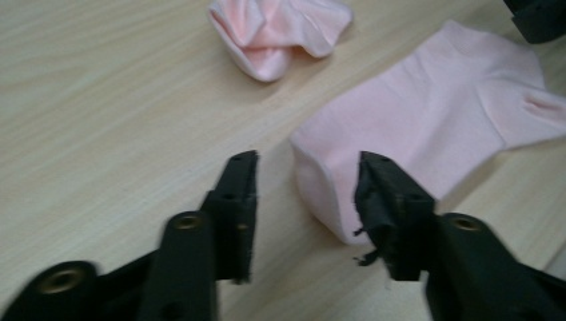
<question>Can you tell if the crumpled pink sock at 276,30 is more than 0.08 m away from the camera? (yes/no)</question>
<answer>yes</answer>
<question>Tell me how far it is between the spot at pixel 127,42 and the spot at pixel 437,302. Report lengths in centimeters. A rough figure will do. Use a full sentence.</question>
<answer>The straight-line distance between the spot at pixel 127,42 and the spot at pixel 437,302 is 21 cm.</answer>
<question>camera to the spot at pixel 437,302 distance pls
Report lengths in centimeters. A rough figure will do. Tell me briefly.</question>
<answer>The spot at pixel 437,302 sits 7 cm from the camera.</answer>
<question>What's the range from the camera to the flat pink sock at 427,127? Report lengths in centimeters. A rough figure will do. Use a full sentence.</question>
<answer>The camera sees the flat pink sock at 427,127 at a depth of 16 cm.</answer>
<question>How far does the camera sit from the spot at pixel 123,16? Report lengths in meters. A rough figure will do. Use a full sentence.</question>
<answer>Measured from the camera, the spot at pixel 123,16 is 0.20 m away.</answer>
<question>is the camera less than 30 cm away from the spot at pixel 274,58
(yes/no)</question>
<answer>yes</answer>
